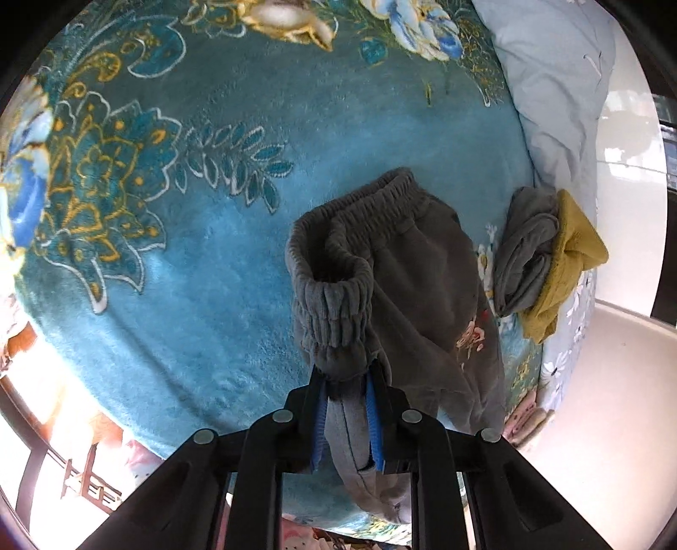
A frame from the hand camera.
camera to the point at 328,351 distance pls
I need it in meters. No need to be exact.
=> Its depth is about 0.11 meters.
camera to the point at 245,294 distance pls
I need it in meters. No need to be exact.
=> Its depth is about 0.20 meters.
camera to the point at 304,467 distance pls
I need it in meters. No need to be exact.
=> Its depth is about 0.06 meters.
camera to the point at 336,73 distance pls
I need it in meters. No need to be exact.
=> Its depth is about 0.17 meters.
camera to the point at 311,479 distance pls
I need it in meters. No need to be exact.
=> Its depth is about 0.26 meters.
